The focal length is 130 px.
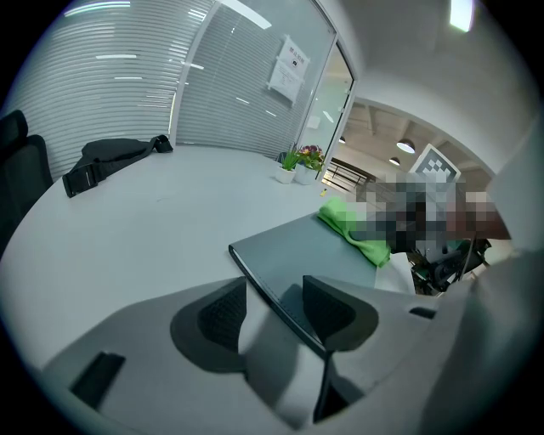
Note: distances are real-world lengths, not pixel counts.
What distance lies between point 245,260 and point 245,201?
14.3 cm

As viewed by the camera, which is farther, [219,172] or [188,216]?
[219,172]

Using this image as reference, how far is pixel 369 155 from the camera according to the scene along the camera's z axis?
314.3 centimetres

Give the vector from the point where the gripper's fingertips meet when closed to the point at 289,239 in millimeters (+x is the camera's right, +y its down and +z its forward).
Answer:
(13, -22, 50)

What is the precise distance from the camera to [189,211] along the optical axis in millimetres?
167

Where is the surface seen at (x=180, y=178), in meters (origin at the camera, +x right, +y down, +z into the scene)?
(-0.206, -0.080, 0.243)

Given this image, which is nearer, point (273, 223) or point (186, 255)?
point (186, 255)

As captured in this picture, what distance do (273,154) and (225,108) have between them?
574 mm

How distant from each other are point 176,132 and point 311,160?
0.681 meters

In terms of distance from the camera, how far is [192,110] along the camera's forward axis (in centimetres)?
49.5

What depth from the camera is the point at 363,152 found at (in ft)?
10.629

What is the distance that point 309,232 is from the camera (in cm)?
18.6

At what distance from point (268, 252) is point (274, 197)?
0.179 m

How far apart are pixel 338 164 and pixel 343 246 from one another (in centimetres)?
363.4

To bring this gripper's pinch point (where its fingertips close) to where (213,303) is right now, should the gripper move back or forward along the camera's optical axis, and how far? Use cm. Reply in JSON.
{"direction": "back", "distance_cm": 4.6}

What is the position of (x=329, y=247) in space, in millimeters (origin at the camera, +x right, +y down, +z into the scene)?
(79, 46, 168)

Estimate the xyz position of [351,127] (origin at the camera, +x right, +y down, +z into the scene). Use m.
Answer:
(2.442, -2.718, 3.177)

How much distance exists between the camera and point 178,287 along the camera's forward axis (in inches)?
3.27

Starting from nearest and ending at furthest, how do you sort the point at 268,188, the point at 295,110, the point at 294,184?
1. the point at 268,188
2. the point at 294,184
3. the point at 295,110

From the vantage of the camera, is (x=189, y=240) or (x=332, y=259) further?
(x=332, y=259)

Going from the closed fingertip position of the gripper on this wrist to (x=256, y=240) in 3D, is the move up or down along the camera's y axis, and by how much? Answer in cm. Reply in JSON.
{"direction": "up", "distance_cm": 2.5}

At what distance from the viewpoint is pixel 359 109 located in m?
2.703

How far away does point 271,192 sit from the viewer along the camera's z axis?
0.314 m

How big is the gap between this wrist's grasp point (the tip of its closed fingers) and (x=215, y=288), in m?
0.058

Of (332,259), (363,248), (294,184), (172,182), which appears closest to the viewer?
(332,259)

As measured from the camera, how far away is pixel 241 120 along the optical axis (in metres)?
0.722
